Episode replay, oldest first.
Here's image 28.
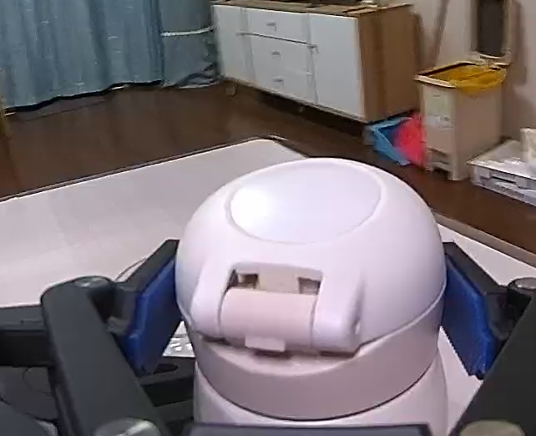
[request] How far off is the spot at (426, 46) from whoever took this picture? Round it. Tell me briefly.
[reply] About 13 ft.
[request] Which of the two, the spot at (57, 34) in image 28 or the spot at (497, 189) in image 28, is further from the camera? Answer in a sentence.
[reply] The spot at (57, 34) in image 28 is further.
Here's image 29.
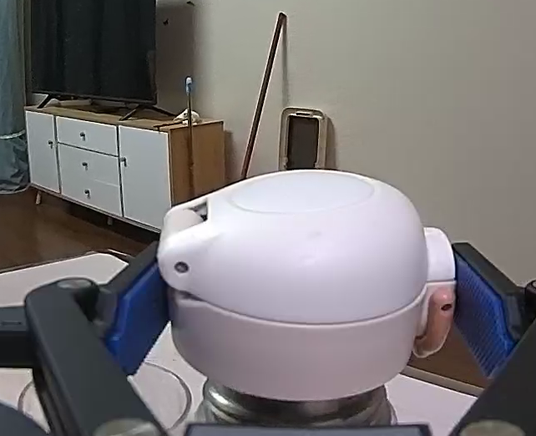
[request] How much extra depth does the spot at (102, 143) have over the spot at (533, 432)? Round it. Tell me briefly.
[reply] About 8 ft.
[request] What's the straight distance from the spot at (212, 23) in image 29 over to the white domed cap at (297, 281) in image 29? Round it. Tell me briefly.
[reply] Straight line: 8 ft.
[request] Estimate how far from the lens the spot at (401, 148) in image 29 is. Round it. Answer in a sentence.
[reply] The camera is 6 ft from the spot at (401, 148) in image 29.
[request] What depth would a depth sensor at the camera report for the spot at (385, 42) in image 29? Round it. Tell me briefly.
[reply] 6 ft, roughly.
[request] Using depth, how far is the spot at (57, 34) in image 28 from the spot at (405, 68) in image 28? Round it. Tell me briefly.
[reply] 12 ft
